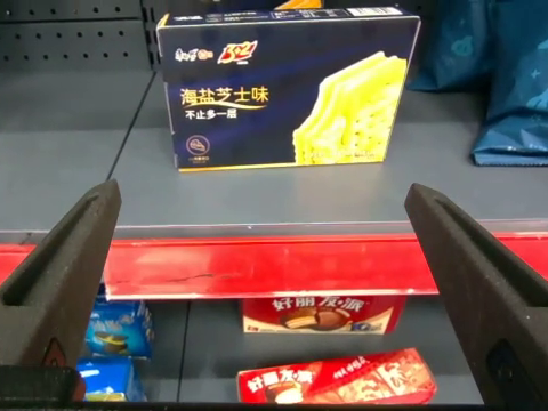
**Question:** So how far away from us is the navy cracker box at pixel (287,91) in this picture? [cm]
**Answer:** 27.1

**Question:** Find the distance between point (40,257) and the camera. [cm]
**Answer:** 8.1

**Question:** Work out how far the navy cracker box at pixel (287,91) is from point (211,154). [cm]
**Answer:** 7.3

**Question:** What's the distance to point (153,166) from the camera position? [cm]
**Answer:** 29.2

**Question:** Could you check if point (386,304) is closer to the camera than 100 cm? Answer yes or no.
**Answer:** Yes

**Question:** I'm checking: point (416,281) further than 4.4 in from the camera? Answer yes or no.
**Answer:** Yes

